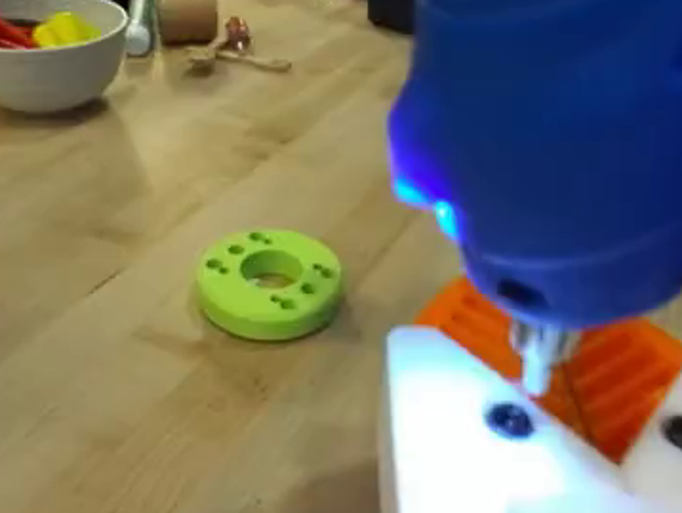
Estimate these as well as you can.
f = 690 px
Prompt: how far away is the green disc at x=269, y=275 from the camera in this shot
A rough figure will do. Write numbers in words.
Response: Forty-four centimetres

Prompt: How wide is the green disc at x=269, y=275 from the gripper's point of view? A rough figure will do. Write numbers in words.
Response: Eight centimetres

